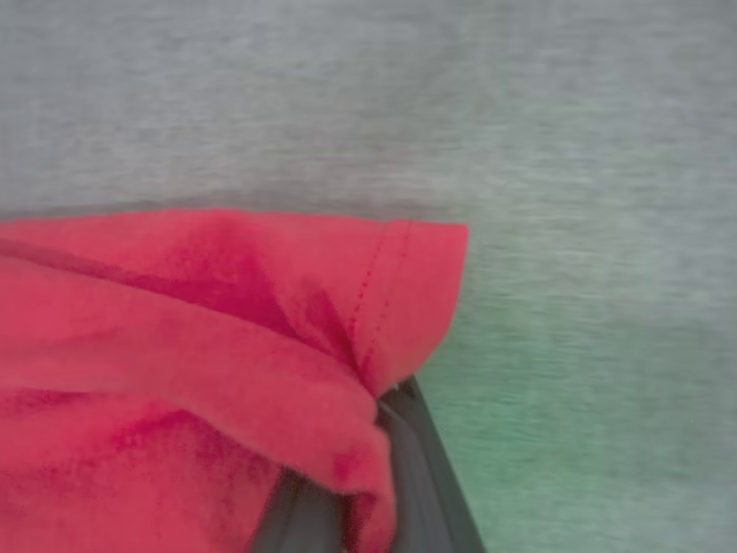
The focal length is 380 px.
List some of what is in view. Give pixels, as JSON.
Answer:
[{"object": "garment", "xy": [136, 346]}]

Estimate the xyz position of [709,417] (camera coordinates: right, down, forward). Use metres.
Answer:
(0.093, 0.039, 0.103)

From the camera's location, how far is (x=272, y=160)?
111 mm

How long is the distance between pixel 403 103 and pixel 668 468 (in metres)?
0.127

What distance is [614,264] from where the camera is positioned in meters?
0.105

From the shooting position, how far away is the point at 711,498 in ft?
0.340

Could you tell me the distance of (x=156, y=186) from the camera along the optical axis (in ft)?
0.375

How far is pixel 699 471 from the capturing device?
10.4cm

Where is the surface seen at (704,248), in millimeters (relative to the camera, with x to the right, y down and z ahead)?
(90, -8, 102)

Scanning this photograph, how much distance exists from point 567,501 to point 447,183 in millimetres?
98

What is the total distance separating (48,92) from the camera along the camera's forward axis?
0.117m

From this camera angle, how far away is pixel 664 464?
10.5cm

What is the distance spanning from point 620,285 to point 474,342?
0.139 ft

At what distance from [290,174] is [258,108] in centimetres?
2.2

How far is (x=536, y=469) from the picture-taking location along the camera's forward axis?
110 mm
